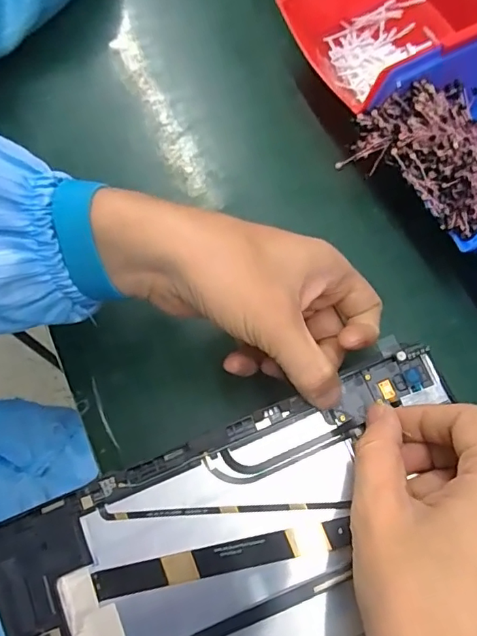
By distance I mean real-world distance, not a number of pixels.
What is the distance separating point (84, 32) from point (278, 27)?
0.162m

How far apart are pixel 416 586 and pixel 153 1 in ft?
1.570

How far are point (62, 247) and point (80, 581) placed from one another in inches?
6.27

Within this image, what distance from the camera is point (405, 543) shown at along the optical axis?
0.169m

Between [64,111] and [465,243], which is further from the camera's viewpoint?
[64,111]

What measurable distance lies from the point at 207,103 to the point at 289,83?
6.5cm

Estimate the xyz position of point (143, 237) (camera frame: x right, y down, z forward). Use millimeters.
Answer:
(-41, -34, 240)

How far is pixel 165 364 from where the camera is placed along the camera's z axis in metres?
0.351

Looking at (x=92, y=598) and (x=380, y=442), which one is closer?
(x=380, y=442)

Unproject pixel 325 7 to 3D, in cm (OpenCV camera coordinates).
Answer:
(6.8, -22.9, 41.0)

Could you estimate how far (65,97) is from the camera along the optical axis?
1.464 feet

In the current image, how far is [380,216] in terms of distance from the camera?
36.1 centimetres

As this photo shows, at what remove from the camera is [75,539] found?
0.814 feet

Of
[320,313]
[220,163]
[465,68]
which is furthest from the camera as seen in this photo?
[220,163]

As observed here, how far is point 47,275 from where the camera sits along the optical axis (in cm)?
26.4

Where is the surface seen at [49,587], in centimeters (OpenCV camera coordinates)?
(-8.9, 12.9, 23.9)

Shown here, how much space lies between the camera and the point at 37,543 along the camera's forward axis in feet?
0.810

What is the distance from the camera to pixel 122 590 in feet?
0.778

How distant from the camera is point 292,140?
1.320 feet

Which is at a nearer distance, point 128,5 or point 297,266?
point 297,266

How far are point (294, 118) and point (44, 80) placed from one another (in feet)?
0.682

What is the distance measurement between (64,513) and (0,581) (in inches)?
1.62

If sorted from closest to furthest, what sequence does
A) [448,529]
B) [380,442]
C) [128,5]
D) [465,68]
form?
1. [448,529]
2. [380,442]
3. [465,68]
4. [128,5]
